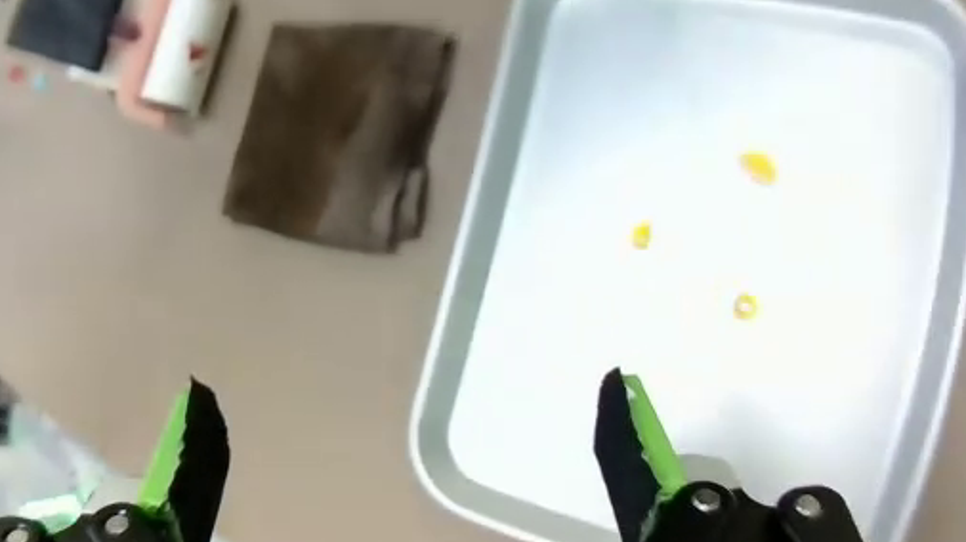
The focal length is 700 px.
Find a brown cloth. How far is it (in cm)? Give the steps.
Position in the image: (346, 107)
Edge pixels: (318, 243), (357, 25)
Size in the image = sqrt((357 - 318)^2 + (243 - 25)^2) = 221 px
Actual size ≈ 16.1 cm
Distance from the camera = focal length * actual size / size in the image = 700 * 16.1 / 221 = 51.0 cm
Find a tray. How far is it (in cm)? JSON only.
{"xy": [728, 187], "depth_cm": 36.3}
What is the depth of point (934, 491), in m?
0.263
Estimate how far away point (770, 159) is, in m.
0.353
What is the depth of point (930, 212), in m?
0.297
